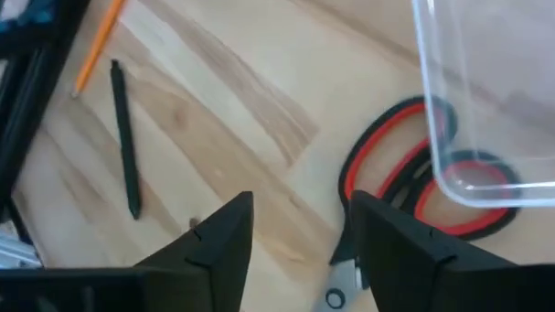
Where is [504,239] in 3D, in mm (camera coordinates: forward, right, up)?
(134, 103, -38)

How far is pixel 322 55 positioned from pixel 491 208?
119 mm

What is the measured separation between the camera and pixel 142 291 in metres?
0.033

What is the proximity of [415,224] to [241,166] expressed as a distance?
0.466 feet

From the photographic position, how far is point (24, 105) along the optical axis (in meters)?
0.332

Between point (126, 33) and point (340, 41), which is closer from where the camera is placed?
point (340, 41)

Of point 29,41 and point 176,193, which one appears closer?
point 176,193

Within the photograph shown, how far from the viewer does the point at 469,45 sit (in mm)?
142

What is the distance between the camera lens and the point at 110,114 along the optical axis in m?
0.282

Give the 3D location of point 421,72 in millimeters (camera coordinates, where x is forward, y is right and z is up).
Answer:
(152, 74, 43)

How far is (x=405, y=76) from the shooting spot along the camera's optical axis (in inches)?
6.14

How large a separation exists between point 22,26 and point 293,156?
29.5 cm

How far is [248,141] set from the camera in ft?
0.670

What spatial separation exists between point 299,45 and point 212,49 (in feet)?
0.234

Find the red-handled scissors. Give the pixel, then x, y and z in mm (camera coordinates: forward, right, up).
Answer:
(405,176), at (154, 66, -10)

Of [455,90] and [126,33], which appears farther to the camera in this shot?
[126,33]

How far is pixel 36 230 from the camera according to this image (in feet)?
1.139

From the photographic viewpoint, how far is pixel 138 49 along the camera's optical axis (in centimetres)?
26.4
